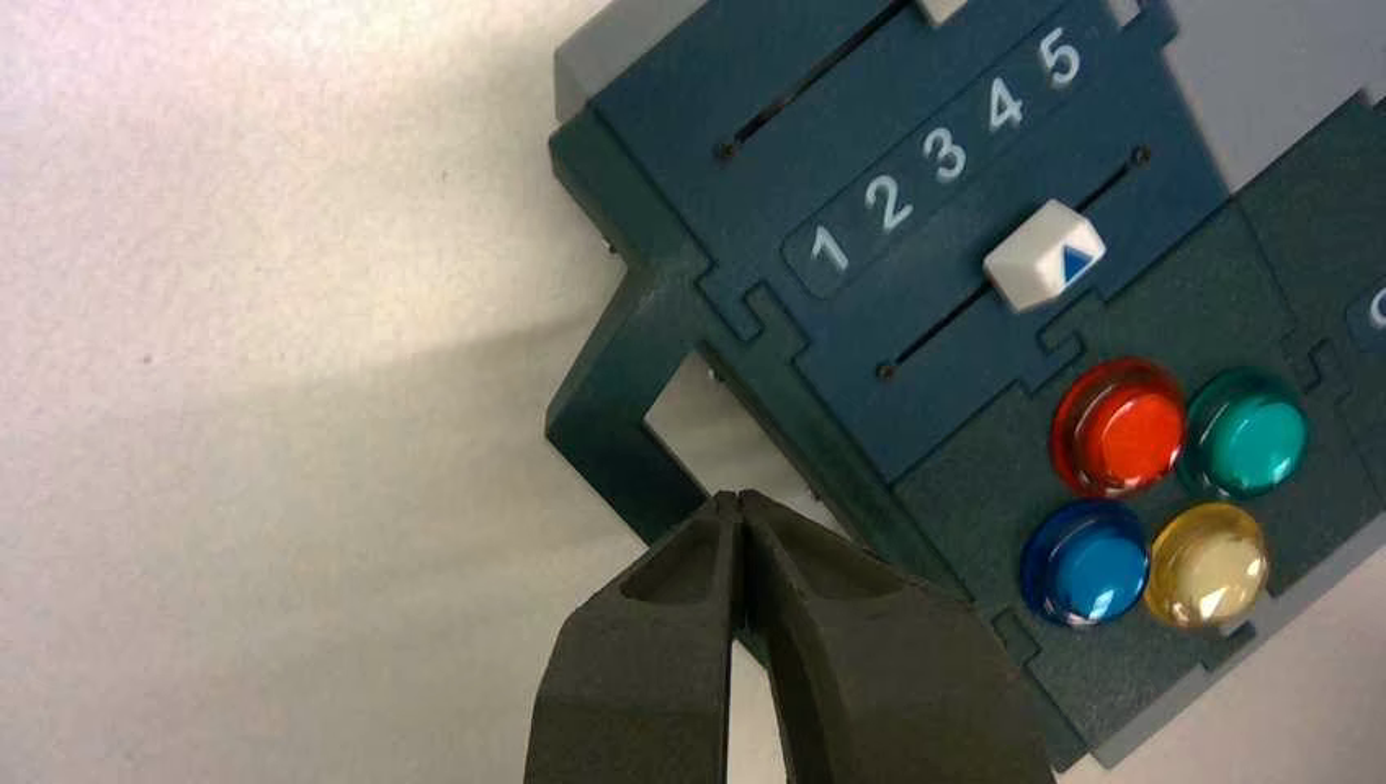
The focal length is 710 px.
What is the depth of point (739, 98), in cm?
13.0
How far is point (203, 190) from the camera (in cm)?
19.6
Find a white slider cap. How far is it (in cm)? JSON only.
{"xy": [1041, 257], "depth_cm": 13.5}
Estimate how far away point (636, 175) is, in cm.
13.1
